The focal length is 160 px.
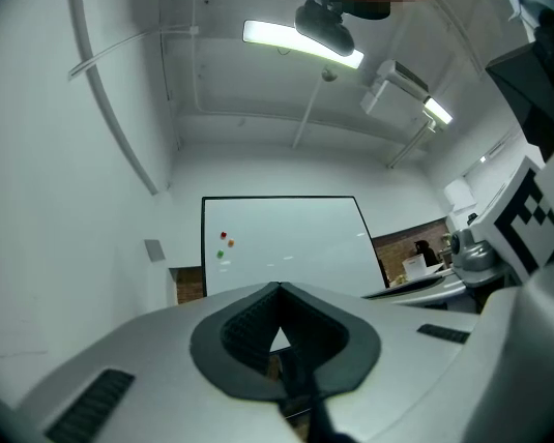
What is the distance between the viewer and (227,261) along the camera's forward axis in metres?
0.78

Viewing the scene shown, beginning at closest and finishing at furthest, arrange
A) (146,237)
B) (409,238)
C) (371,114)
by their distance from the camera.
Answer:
(146,237)
(371,114)
(409,238)

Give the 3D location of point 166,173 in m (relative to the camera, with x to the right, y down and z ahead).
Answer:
(-1.237, -0.517, 1.477)

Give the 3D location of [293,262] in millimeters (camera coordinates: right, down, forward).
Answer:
(94, 234, 877)

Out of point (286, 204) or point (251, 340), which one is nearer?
point (251, 340)

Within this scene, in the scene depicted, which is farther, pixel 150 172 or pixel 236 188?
pixel 236 188

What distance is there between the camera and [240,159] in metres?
1.93

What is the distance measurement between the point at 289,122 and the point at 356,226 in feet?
5.42

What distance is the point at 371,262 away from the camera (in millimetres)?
1031

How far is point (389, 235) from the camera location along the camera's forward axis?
210.1 cm

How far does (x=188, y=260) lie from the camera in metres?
1.36

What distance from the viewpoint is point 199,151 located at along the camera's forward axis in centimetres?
184.0

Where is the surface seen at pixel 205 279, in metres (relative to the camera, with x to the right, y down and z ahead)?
(-0.347, 0.290, 0.711)

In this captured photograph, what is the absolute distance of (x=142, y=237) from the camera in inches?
42.80

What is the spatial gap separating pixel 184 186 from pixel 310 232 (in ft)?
4.86

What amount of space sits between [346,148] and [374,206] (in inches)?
46.28

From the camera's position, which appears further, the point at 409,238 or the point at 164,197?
the point at 409,238

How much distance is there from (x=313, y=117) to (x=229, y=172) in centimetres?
147.6

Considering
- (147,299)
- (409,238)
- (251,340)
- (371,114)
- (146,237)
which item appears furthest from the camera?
(409,238)

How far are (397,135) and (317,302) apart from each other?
12.698 feet

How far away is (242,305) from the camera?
7.5 cm

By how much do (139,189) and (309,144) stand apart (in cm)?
233.4

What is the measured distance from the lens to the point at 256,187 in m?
1.81
